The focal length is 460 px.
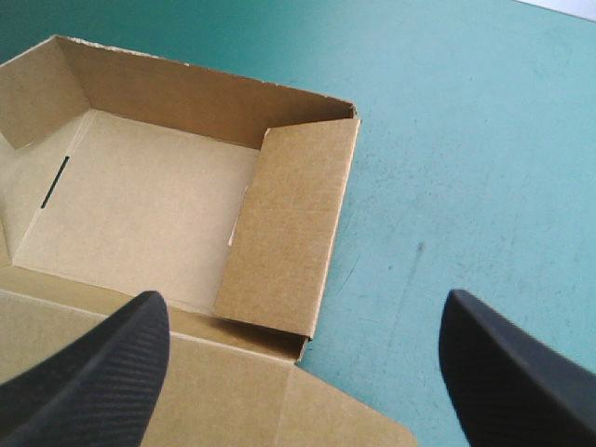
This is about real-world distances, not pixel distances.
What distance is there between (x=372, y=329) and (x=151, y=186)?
0.829 feet

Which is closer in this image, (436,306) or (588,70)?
(436,306)

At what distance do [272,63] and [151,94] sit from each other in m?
0.15

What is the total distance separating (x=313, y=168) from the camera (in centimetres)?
36.4

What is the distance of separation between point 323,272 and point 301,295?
0.02 m

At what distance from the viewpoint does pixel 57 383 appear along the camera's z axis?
0.08 meters

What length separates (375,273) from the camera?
0.44 meters

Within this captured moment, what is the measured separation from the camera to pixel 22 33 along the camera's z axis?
1.747 ft

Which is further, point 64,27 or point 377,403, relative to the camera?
point 64,27

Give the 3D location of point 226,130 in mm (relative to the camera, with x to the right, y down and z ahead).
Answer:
(-71, -72, 466)

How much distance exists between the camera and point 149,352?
0.11 metres

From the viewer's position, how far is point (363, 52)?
53.6 centimetres

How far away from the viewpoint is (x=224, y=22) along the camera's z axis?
547mm

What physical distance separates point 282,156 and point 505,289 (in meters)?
0.24

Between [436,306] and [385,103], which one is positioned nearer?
[436,306]

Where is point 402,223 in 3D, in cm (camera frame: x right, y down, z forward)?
(10.5, 2.2, 45.7)

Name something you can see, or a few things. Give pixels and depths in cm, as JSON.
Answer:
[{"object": "box", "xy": [139, 213], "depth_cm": 44.7}]

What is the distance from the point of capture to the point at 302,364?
403mm
